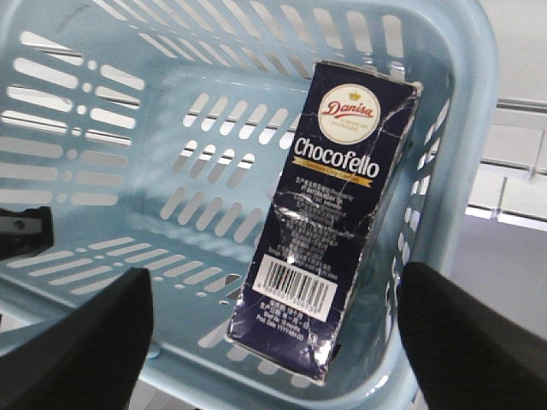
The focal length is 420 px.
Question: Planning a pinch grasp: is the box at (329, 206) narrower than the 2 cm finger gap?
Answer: no

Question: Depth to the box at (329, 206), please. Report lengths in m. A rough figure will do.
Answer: 0.17 m or so.

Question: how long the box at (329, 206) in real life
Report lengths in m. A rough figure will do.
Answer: Looks like 0.12 m.

